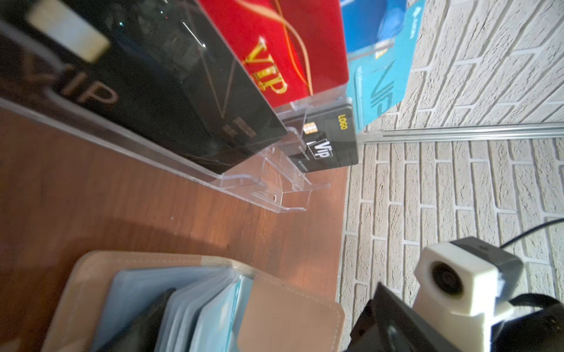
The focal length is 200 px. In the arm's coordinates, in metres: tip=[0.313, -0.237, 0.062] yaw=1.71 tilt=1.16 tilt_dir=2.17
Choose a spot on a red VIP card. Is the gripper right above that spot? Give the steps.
Red VIP card: pixel (285, 37)
Going straight down, the gripper lands at: (195, 274)
Error right in the picture ≈ -0.010 m, ignoring height (the point only appears right of the landing spot because of the viewpoint)
Error up in the picture ≈ 0.104 m
Picture right, in the arm's axes = (cos(yaw), sin(yaw)) = (cos(1.71), sin(1.71)) = (-0.139, 0.990)
Picture up, in the arm's axes = (-sin(yaw), cos(yaw)) = (-0.990, -0.139)
Move = error right × picture right + error up × picture up = -0.010 × (-0.139, 0.990) + 0.104 × (-0.990, -0.139) = (-0.102, -0.024) m
New position = tip + move = (0.313, -0.237) + (-0.102, -0.024) = (0.211, -0.261) m
Distance to move = √((-0.102)² + (-0.024)²) = 0.105 m
Lined up (within 0.02 m)? 0.105 ≥ 0.02, so no
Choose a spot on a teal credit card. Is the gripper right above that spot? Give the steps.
Teal credit card: pixel (379, 72)
Going straight down, the gripper lands at: (195, 274)
Error right in the picture ≈ 0.074 m
Error up in the picture ≈ 0.121 m
Picture right, in the arm's axes = (cos(yaw), sin(yaw)) = (cos(1.71), sin(1.71)) = (-0.139, 0.990)
Picture up, in the arm's axes = (-sin(yaw), cos(yaw)) = (-0.990, -0.139)
Move = error right × picture right + error up × picture up = 0.074 × (-0.139, 0.990) + 0.121 × (-0.990, -0.139) = (-0.130, 0.056) m
New position = tip + move = (0.313, -0.237) + (-0.130, 0.056) = (0.183, -0.181) m
Distance to move = √((-0.130)² + 0.056²) = 0.142 m
Lined up (within 0.02 m)? 0.142 ≥ 0.02, so no
